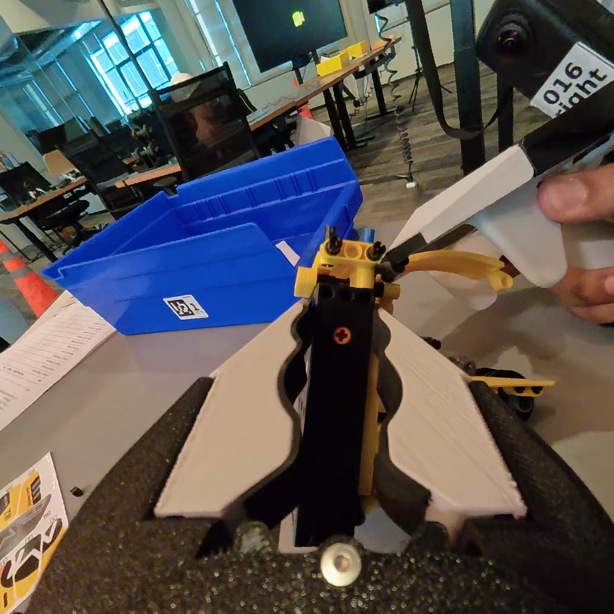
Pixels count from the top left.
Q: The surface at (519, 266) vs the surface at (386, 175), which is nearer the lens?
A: The surface at (519, 266).
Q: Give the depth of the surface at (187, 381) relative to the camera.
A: Approximately 12.7 inches.
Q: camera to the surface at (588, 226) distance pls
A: Approximately 6.3 inches.
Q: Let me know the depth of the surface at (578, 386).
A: Approximately 6.7 inches.
